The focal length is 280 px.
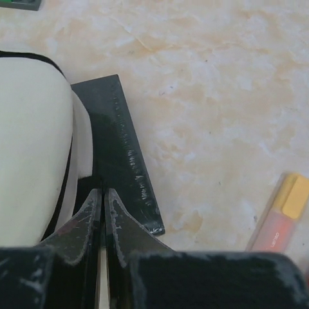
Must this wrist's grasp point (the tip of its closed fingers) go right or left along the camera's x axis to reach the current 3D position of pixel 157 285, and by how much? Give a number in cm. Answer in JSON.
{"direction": "right", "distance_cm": 2.7}

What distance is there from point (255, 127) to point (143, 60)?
0.14 m

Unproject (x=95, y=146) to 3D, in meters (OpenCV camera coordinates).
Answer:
(-0.051, -0.007, 0.237)

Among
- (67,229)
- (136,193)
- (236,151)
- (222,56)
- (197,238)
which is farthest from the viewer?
(222,56)

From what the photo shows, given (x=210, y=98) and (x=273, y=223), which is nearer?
(x=273, y=223)

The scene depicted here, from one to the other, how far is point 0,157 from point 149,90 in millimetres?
176

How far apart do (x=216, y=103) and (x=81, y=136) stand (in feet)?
0.53

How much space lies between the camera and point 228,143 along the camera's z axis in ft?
0.98

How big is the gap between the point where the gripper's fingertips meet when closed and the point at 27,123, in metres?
0.10

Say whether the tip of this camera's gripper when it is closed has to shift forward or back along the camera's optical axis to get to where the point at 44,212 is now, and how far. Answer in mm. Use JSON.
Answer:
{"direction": "forward", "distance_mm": 38}

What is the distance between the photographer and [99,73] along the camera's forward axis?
1.027ft

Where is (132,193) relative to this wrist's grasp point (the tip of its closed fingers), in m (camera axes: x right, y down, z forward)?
(0.008, 0.011, 0.081)

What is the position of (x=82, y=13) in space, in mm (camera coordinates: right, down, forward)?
(-91, -179, 343)

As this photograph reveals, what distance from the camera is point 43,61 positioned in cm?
23.2

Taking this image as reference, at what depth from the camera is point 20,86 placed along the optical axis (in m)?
0.22

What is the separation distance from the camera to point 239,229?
0.879 ft

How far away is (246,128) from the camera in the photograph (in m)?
0.31

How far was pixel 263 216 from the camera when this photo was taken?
27.5 centimetres

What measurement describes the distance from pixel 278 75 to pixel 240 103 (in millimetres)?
60

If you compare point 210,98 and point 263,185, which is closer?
point 263,185

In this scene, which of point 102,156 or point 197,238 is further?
point 197,238

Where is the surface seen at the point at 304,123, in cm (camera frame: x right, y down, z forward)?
(15.4, -3.2, 31.5)

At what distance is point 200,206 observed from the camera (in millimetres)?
272

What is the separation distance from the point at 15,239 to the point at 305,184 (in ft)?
0.82

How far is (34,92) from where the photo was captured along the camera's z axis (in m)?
0.21

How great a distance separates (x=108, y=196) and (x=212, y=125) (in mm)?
201

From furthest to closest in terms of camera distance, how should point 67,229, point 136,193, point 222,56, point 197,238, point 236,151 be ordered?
point 222,56
point 236,151
point 197,238
point 136,193
point 67,229
